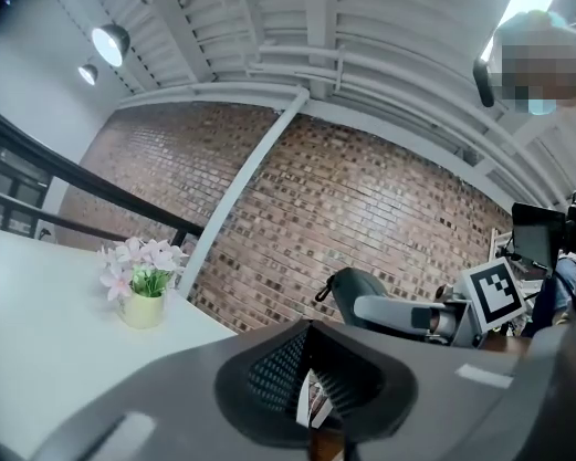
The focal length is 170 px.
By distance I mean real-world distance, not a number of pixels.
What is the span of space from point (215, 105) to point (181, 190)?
122.4 centimetres

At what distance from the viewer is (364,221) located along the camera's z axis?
1.119 metres

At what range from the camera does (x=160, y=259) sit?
314mm

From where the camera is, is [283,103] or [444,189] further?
[283,103]

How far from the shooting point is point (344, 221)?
1.143 m

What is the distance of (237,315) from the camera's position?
1092 mm

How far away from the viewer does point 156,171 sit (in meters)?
1.625

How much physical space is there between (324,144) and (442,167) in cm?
113.1

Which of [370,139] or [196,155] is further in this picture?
[196,155]

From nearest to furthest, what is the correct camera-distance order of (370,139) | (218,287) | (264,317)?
(264,317) → (218,287) → (370,139)

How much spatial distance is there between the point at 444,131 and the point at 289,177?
1.815m

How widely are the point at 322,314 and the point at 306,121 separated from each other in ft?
5.489

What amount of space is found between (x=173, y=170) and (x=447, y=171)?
269.8 centimetres

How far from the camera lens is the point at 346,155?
128.4 cm

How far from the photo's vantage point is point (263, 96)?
1.635 metres

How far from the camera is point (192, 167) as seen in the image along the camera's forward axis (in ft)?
4.986

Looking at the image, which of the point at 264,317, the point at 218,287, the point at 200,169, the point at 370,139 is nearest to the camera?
the point at 264,317

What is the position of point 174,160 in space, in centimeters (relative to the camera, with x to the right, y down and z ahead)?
(-125.2, -76.3, 161.0)

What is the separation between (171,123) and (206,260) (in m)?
2.039

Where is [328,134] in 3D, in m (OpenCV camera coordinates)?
(0.352, -0.875, 1.369)

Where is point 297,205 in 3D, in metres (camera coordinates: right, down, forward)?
(0.072, -0.189, 1.230)

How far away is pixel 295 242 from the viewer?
1159mm

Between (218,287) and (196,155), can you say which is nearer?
(218,287)
